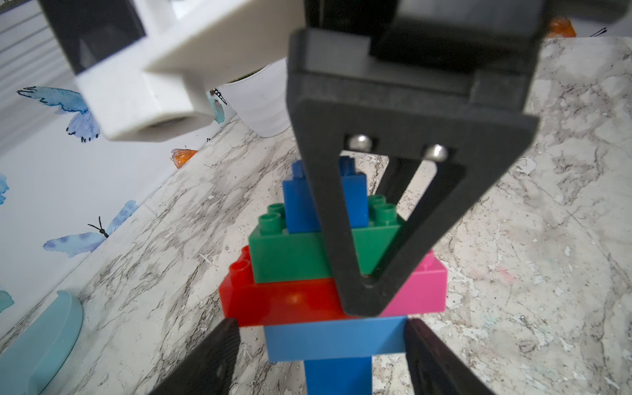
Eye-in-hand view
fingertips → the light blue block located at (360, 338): 2 centimeters
